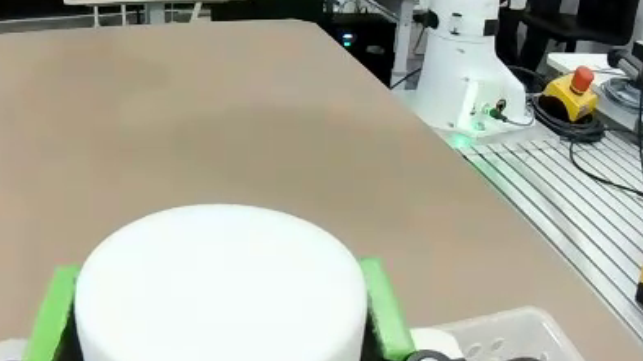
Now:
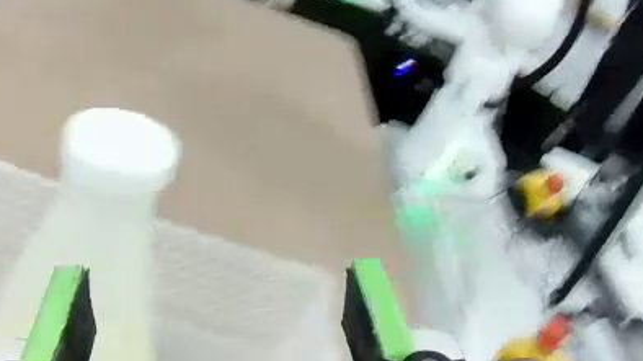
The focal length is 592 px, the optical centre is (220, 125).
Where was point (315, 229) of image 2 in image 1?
[419, 241]
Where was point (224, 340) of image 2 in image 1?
out of view
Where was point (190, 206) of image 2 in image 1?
hidden
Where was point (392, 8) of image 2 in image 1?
out of view
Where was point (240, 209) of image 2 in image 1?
hidden
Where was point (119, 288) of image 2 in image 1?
out of view
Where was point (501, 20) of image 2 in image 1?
out of view
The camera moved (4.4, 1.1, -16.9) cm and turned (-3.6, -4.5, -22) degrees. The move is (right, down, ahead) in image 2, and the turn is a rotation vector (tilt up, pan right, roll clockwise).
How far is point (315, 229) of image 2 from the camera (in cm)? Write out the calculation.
Match in image 1: (419, 241)
Lens distortion: too large to triangulate
Depth by eye ~ 57.0 cm
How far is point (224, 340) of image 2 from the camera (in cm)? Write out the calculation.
Match in image 1: out of view, so can't triangulate
Depth by eye ~ 39.7 cm
